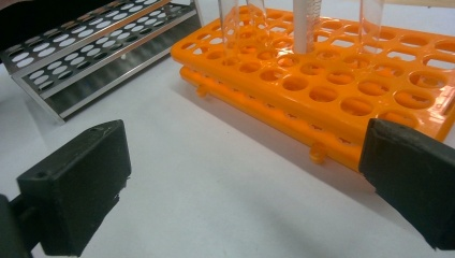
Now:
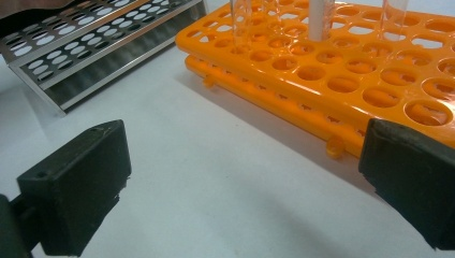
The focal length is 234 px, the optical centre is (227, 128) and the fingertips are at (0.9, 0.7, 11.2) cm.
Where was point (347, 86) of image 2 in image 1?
[327, 96]
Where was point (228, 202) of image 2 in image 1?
[218, 205]
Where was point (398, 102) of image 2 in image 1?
[371, 111]
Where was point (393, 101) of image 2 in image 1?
[367, 110]
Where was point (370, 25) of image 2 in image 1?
[351, 39]
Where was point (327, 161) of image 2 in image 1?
[311, 166]
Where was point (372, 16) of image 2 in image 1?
[354, 30]
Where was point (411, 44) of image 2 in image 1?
[387, 57]
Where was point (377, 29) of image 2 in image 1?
[357, 43]
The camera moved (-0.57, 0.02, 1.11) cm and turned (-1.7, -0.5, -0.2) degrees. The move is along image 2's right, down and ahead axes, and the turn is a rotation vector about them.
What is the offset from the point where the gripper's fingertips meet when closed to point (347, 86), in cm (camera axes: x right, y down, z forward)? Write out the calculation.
Same point in image 1: (327, 96)
Lens distortion: small
Corrected for the turn = (327, 96) rotated by (1.7, 0.5, 0.2) degrees = (330, 89)
Parallax in x = 330 - 347 = -17 px
Pixels from centre = 330 - 227 = 103 px
Depth = (focal length · move right - pixels from centre · move ahead) / parallax = (234 · (-0.57) - 103 · 1.11) / (-17) = (-133.38 - 114.33) / (-17) = -247.71 / (-17) = 14.6 cm
Right of the camera = (x - centre x) · depth / focal length = (347 - 227) · 14.6 / 234 = 7.5 cm
Down from the camera = (y - centre y) · depth / focal length = (86 - 128) · 14.6 / 234 = -2.6 cm
Offset = (right, down, depth) - fingertips = (7.5, -2.6, 14.6) - (0.9, 0.7, 11.2) = (6.6, -3.3, 3.4) cm
Between the fingers? no
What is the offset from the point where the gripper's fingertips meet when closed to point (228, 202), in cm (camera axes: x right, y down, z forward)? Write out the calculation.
Same point in image 1: (218, 205)
Lens distortion: small
Corrected for the turn = (218, 205) rotated by (1.7, 0.5, 0.2) degrees = (220, 197)
Parallax in x = 220 - 228 = -8 px, too small to triangulate
Estimated depth ≈ 16.1 cm
Right of the camera = (x - centre x) · depth / focal length = (228 - 227) · 16.1 / 234 = 0.1 cm
Down from the camera = (y - centre y) · depth / focal length = (202 - 128) · 16.1 / 234 = 5.1 cm
Offset = (right, down, depth) - fingertips = (0.1, 5.1, 16.1) - (0.9, 0.7, 11.2) = (-0.8, 4.4, 4.9) cm
Between the fingers? no
